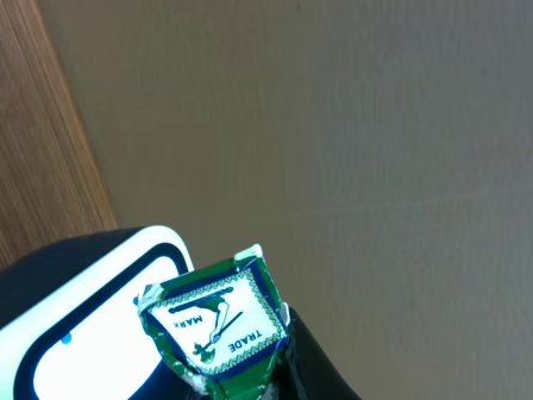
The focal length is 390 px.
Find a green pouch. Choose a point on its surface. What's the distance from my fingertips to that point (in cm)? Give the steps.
Where the fingertips would meet: at (244, 326), depth ≈ 9.5 cm
Green pouch: at (213, 312), depth ≈ 7.1 cm
Forward = object depth − fingertip depth = 7.1 − 9.5 = -2.4 cm
Right of the fingertips ≈ -0.6 cm
Down from the fingertips ≈ -1.1 cm
Total distance = √(forward² + right² + down²) = √((-2.4)² + (-0.6)² + (-1.1)²) = 2.7 cm
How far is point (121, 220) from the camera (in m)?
0.296
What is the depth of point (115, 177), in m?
0.284
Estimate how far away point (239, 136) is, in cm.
25.7
